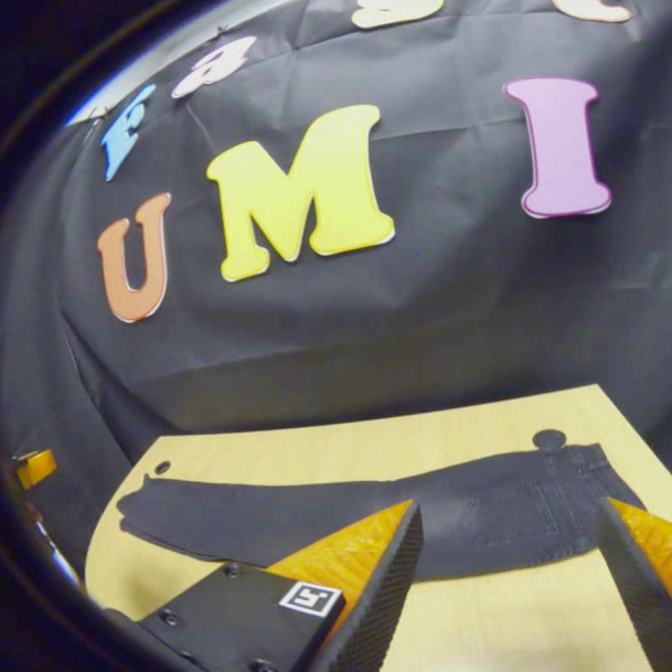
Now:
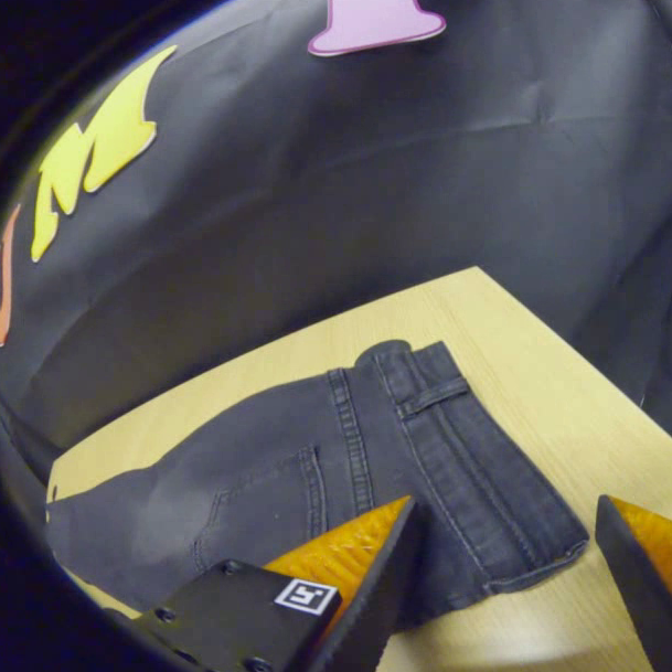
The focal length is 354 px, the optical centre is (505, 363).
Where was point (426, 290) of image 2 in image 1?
[564, 396]
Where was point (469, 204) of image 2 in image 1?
[601, 343]
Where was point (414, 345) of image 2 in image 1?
[569, 438]
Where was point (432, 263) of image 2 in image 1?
[566, 375]
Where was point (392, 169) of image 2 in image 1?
[560, 314]
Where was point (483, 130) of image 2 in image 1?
[618, 290]
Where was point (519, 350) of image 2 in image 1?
[625, 451]
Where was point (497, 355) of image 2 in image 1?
[614, 452]
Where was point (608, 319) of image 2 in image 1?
[670, 423]
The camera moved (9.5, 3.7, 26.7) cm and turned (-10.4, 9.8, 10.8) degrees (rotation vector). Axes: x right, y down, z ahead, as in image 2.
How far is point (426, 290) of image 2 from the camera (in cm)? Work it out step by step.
Same point in image 1: (564, 396)
Lens distortion: too large to triangulate
Estimated depth ≈ 40.2 cm
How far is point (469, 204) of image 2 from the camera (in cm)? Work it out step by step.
Same point in image 1: (601, 343)
Lens distortion: too large to triangulate
Estimated depth ≈ 40.7 cm
